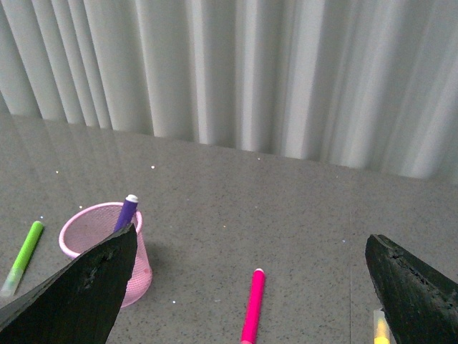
the green marker side relative to gripper (left/right): Left
claw tip to the pink pen distance: 26.8 cm
the green marker observed depth: 39.5 cm
Wrist-cam up/down from the tool axis toward the green marker: Down
